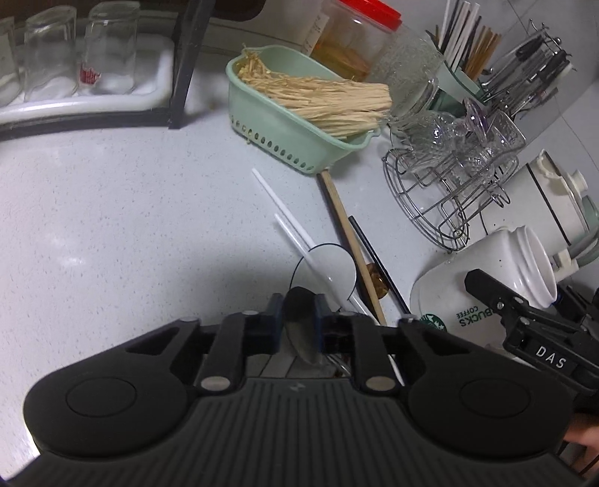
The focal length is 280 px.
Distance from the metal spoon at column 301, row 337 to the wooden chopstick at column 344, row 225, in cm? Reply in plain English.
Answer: Approximately 10.4 cm.
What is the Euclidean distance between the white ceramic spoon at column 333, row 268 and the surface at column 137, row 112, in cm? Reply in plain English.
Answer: approx 20.1 cm
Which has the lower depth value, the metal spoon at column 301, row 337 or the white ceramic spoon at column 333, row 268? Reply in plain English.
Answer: The metal spoon is nearer the lens.
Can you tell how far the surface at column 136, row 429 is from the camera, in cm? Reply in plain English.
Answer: Maybe 3.9 cm.
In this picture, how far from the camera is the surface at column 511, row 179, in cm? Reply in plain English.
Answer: Looks like 38.4 cm.
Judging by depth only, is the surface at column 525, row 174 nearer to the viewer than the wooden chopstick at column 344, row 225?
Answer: Nope
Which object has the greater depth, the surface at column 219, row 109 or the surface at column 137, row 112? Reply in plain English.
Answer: My answer is the surface at column 219, row 109.
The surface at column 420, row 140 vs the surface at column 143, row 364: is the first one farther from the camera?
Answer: Yep
